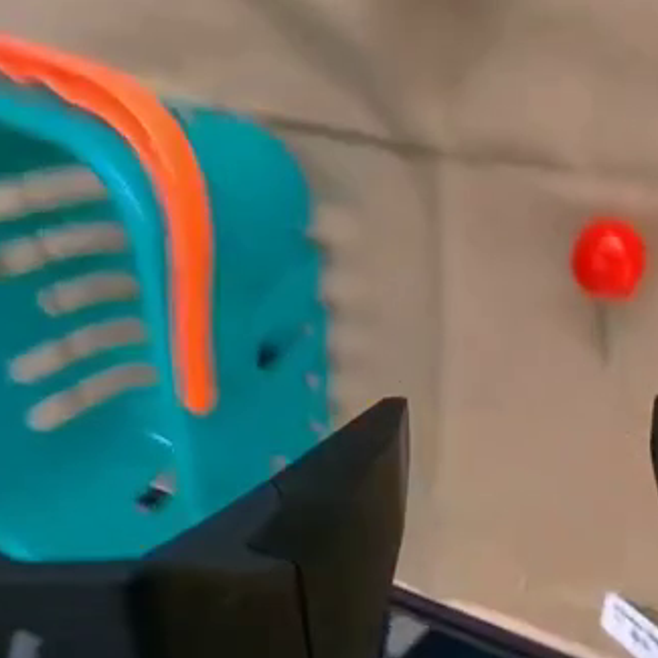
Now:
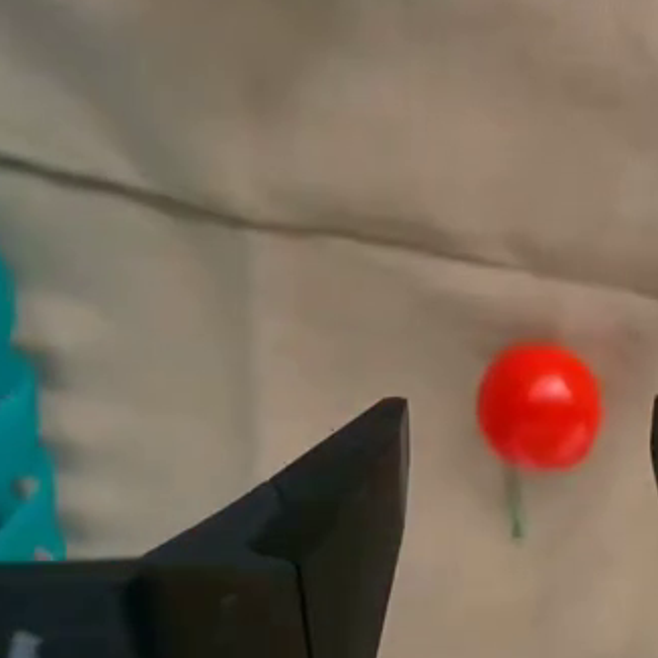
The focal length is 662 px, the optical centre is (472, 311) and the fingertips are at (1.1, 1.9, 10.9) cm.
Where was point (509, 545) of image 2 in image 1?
[599, 364]
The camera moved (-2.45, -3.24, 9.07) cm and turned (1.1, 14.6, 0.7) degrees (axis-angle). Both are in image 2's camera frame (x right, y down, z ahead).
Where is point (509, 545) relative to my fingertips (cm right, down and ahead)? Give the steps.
Match in image 1: (599, 364)
Lens distortion: small
Without the rotation = (599, 364) rotated by (-1.1, -14.6, -0.7) degrees = (429, 375)
Disparity in y = 375 - 545 = -170 px
Pixels from centre = 375 - 311 = 64 px
Depth = (focal length × move down - pixels from centre × move ahead) / disparity = (662 × (-3.24) - 64 × 9.07) / (-170) = (-2144.88 - 580.48) / (-170) = -2725.36 / (-170) = 16.0 cm
Right of the camera = (x - centre x) × depth / focal length = (509 - 472) × 16.0 / 662 = 0.9 cm
Down from the camera = (y - centre y) × depth / focal length = (545 - 311) × 16.0 / 662 = 5.7 cm
From the fingertips = (right, down, depth) - fingertips = (0.9, 5.7, 16.0) - (1.1, 1.9, 10.9) = (-0.2, 3.8, 5.1) cm
If I closed now, would that point be between the fingertips? no
